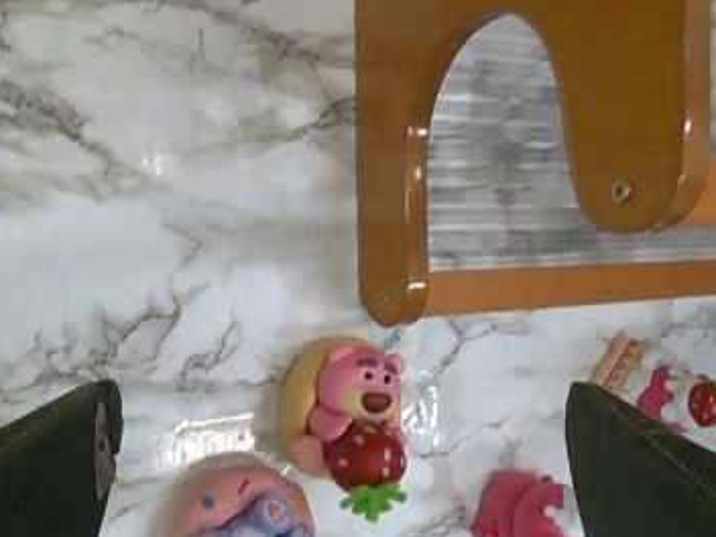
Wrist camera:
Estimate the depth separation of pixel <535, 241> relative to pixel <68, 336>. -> Looks like 10.3 centimetres.
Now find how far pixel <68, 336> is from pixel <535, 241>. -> They're about 22.8 centimetres apart.
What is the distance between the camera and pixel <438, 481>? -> Roughly 38.4 centimetres.
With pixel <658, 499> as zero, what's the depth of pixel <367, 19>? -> Around 24.2 centimetres deeper.
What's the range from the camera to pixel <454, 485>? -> 38.8 centimetres, roughly.
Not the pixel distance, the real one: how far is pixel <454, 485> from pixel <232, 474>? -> 12.2 centimetres
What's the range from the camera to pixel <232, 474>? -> Looks like 32.1 centimetres.
